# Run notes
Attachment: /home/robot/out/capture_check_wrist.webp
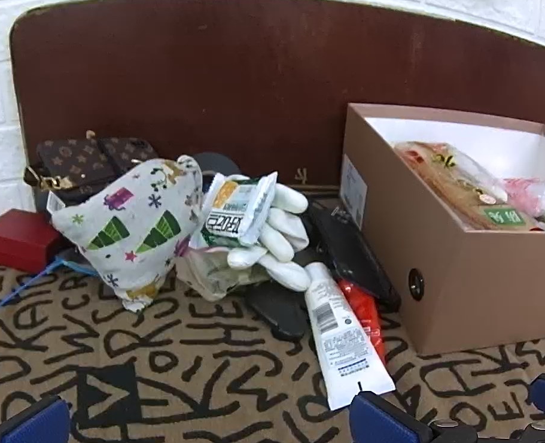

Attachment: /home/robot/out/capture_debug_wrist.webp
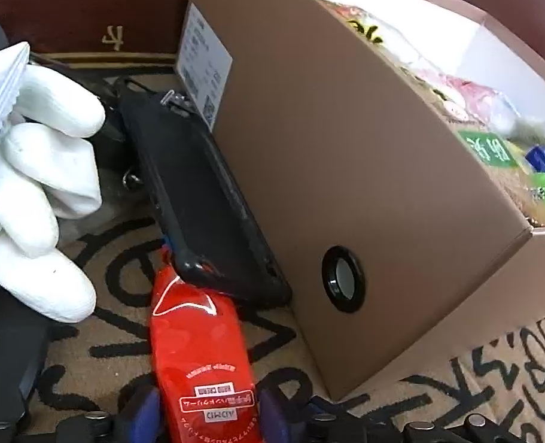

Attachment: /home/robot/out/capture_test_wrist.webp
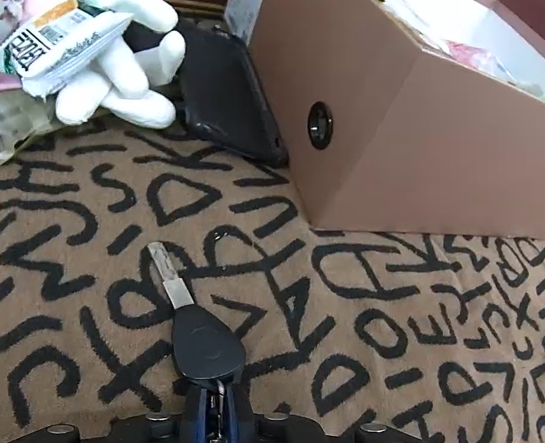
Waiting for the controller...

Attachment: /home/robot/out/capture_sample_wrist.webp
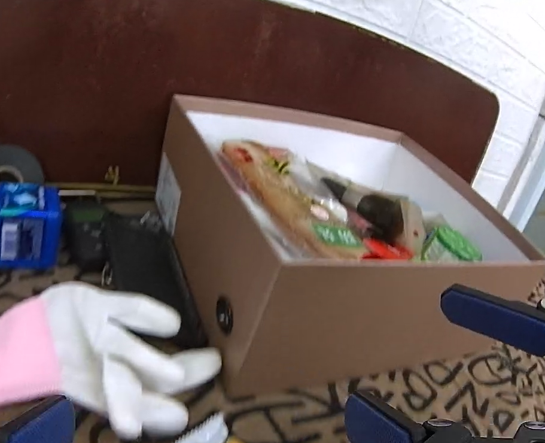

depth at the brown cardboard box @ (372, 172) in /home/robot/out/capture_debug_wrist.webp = 6.0 in
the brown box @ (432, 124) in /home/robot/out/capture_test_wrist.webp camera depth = 7.8 in
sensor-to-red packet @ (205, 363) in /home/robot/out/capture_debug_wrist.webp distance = 6.1 in
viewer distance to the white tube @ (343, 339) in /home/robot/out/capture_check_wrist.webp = 12.4 in
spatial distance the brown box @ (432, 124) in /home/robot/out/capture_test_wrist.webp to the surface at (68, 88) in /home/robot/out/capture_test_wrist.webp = 7.1 in
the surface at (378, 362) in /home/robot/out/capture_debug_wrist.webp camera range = 6.1 in
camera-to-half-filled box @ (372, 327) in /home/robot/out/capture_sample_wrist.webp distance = 11.6 in
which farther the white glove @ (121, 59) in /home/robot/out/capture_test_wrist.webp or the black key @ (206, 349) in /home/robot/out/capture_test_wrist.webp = the white glove
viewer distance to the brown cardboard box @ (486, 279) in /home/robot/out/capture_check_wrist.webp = 11.7 in
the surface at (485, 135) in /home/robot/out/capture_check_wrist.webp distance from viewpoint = 21.1 in
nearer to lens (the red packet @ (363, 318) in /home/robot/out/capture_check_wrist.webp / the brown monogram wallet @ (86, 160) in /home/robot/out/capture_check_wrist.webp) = the red packet
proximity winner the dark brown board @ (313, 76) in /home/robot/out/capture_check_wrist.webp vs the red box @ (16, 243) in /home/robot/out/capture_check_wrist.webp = the red box
